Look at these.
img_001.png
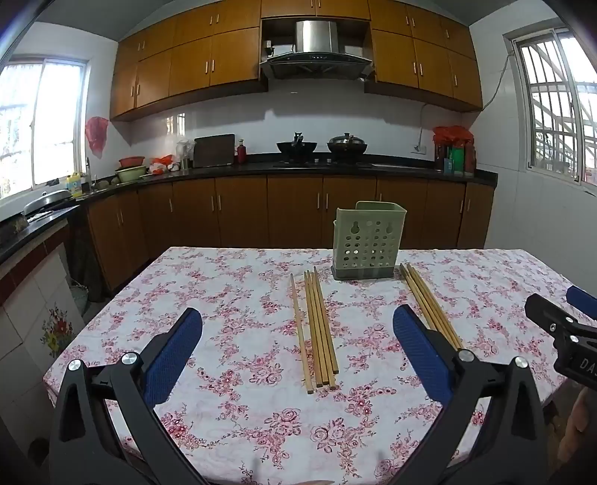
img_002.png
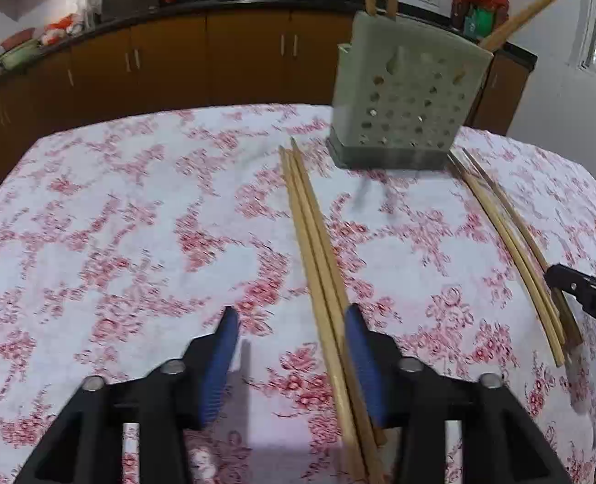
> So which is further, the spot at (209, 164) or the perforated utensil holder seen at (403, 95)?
the spot at (209, 164)
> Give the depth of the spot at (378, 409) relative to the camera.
0.2 feet
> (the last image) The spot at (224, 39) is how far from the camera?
3.4 feet
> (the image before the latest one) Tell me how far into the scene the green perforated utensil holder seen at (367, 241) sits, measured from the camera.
1.4 feet
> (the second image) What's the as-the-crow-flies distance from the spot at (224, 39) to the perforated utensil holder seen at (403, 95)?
4.0 feet
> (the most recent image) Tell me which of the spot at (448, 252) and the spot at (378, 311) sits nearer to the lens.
the spot at (378, 311)
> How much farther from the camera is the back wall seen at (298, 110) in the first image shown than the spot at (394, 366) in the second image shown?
5.8 feet
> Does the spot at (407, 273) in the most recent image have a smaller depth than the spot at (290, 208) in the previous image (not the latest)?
yes
